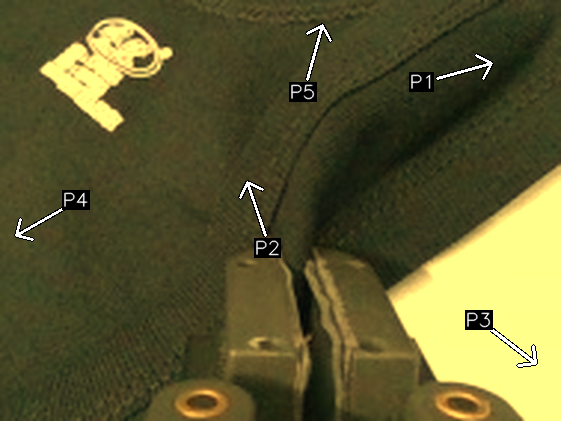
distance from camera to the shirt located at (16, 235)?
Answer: 0.110 metres
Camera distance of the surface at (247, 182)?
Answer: 0.099 metres
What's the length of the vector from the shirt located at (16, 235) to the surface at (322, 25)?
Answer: 0.065 metres
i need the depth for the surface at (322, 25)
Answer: 0.115 metres
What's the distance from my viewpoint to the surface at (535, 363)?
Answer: 0.103 metres
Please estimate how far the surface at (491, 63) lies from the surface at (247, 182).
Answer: 0.039 metres
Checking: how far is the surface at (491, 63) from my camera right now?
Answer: 0.096 metres
